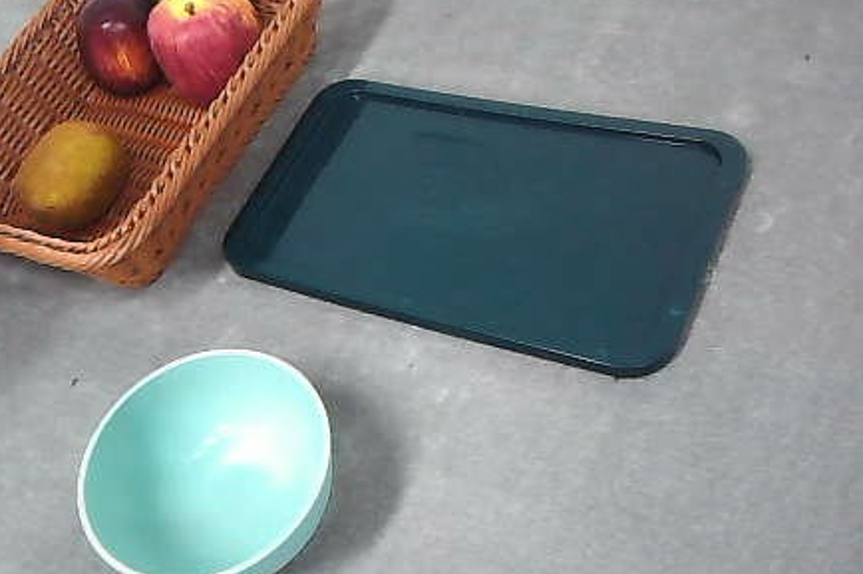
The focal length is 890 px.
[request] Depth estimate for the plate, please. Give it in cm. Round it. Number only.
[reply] 50
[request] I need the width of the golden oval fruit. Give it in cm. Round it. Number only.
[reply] 7
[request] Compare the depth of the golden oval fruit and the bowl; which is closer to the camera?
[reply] bowl
